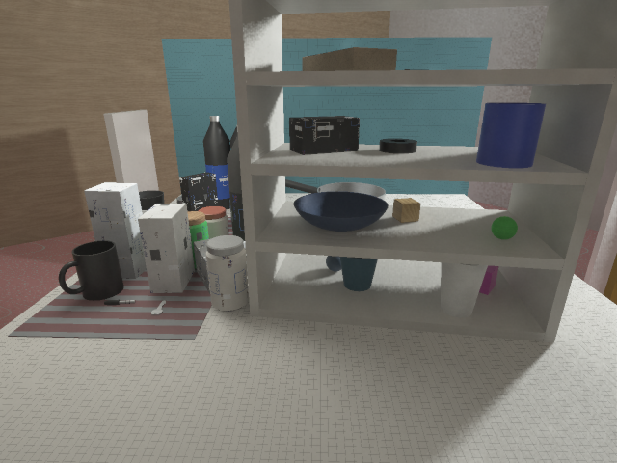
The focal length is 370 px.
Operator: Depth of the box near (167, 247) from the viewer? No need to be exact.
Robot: Approx. 72 centimeters
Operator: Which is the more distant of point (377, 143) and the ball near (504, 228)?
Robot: Point (377, 143)
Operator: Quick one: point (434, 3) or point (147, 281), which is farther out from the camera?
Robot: Point (147, 281)
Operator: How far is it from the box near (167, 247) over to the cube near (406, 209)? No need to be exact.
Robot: Approx. 47 centimeters
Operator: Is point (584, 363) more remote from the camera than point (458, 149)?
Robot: No
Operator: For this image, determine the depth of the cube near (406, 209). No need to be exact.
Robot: Approx. 70 centimeters
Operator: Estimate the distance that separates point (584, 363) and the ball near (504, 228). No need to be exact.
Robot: Approx. 23 centimeters
